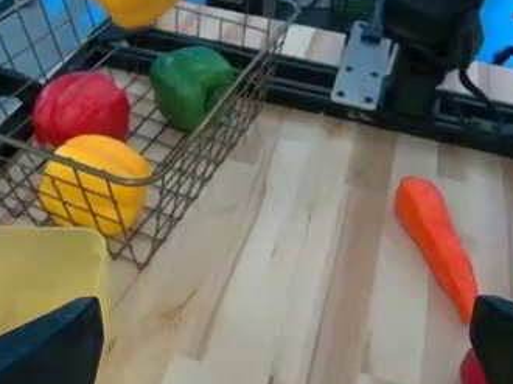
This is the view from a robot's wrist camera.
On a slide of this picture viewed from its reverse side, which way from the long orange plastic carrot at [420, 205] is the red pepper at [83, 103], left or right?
Right.
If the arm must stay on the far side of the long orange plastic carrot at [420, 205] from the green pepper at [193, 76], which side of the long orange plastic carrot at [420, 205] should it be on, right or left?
Right.
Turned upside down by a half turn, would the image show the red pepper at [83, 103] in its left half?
No.
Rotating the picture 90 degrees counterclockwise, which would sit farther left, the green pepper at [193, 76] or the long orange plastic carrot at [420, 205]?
The green pepper.
